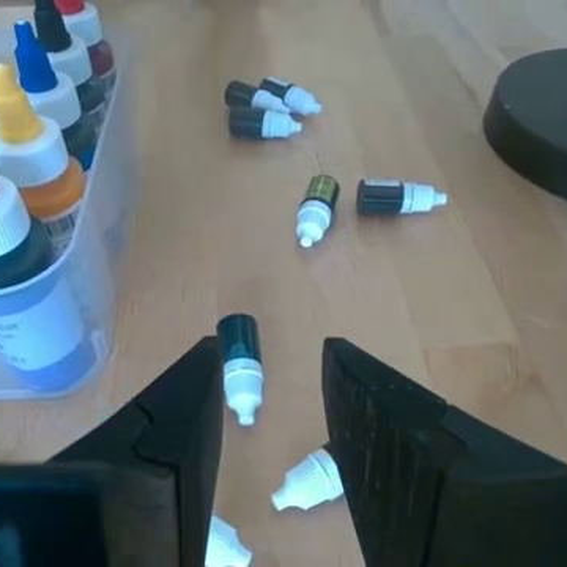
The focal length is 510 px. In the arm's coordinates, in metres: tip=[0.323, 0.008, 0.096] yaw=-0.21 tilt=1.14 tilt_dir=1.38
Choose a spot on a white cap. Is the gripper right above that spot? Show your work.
White cap: at (312, 487)
Going straight down, the gripper lands at: (270, 538)
Gap right in the image ≈ 0.016 m
Gap up in the image ≈ 0.013 m
Image right, in the arm's axes = (cos(yaw), sin(yaw)) = (cos(-0.21), sin(-0.21)) = (0.978, -0.208)
Image up, in the arm's axes = (-sin(yaw), cos(yaw)) = (0.208, 0.978)
Move = gap right × image right + gap up × image up = 0.016 × (0.978, -0.208) + 0.013 × (0.208, 0.978) = (0.018, 0.009) m
Goal = tip + move = (0.323, 0.008) + (0.018, 0.009) = (0.341, 0.017) m
Length of the move = √(0.018² + 0.009²) = 0.02012 m
Lined up (within 0.02 m)? 0.02012 ≥ 0.02, so no
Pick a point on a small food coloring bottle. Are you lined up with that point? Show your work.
Small food coloring bottle: at (315, 211)
Going straight down, the gripper lands at: (270, 538)
Gap right in the image ≈ 0.032 m
Gap up in the image ≈ 0.157 m
Image right, in the arm's axes = (cos(yaw), sin(yaw)) = (cos(-0.21), sin(-0.21)) = (0.978, -0.208)
Image up, in the arm's axes = (-sin(yaw), cos(yaw)) = (0.208, 0.978)
Move = gap right × image right + gap up × image up = 0.032 × (0.978, -0.208) + 0.157 × (0.208, 0.978) = (0.064, 0.147) m
Goal = tip + move = (0.323, 0.008) + (0.064, 0.147) = (0.387, 0.155) m
Length of the move = √(0.064² + 0.147²) = 0.160 m
Lined up (within 0.02 m)? 0.160 ≥ 0.02, so no
